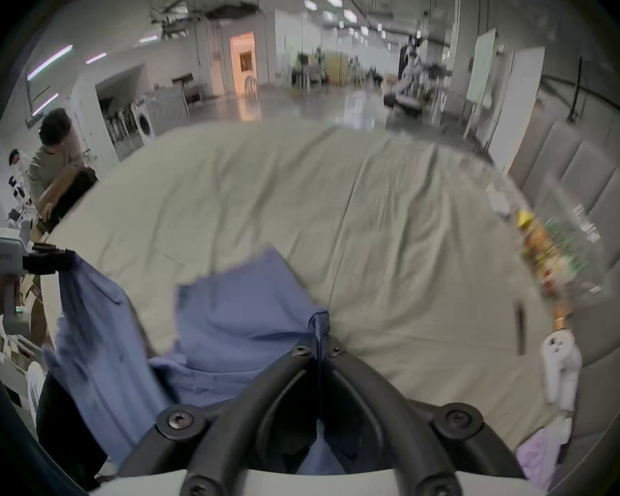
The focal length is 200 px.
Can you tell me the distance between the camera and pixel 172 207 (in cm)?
39.8

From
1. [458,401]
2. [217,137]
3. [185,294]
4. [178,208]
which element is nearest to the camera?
[458,401]

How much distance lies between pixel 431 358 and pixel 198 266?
36.6cm

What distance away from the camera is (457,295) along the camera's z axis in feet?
0.807

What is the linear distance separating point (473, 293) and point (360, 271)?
19.5cm

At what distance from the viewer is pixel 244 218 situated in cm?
35.8

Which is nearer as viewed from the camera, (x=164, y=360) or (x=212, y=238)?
(x=164, y=360)

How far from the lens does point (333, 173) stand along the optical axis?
45.0cm

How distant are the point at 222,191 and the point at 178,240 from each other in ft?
0.506

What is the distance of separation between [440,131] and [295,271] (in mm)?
3675

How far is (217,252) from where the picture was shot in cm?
31.1

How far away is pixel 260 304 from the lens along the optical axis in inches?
8.63

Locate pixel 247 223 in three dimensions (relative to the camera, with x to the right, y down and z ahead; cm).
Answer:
(-11.4, -4.5, 35.0)

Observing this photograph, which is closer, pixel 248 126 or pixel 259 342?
pixel 259 342

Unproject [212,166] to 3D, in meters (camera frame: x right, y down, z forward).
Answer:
(-0.287, -0.239, 0.511)

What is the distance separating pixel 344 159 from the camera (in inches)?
19.53

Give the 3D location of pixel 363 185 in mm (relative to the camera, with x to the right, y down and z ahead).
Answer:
(117, -139, 417)

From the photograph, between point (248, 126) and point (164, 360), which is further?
point (248, 126)

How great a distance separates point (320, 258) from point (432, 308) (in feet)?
0.594

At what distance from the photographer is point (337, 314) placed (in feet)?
0.796

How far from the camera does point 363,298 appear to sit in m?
0.256

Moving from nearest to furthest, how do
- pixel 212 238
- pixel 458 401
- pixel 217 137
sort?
pixel 458 401
pixel 212 238
pixel 217 137

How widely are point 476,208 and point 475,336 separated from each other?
0.335 meters
